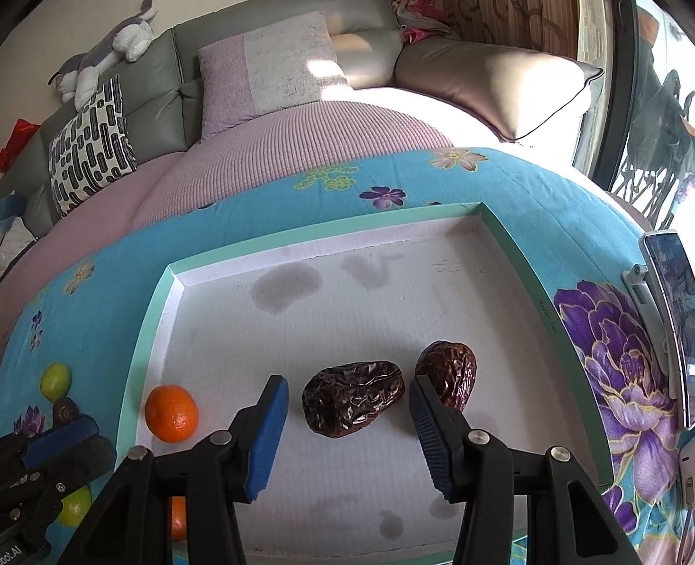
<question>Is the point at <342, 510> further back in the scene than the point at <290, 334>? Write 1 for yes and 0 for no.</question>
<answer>0</answer>
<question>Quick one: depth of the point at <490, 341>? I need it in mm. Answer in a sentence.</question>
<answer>Measured from the camera, the point at <490, 341> is 174 mm away.</answer>
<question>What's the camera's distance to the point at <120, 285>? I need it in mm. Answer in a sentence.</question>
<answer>The point at <120, 285> is at a depth of 290 mm.</answer>
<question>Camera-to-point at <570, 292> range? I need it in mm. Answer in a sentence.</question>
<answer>In this image, the depth of the point at <570, 292> is roughly 182 mm.</answer>
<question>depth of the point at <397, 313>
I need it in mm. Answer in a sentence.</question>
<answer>In this image, the depth of the point at <397, 313> is roughly 200 mm.</answer>
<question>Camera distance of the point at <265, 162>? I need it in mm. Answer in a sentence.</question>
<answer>From where the picture was taken, the point at <265, 162> is about 428 mm away.</answer>
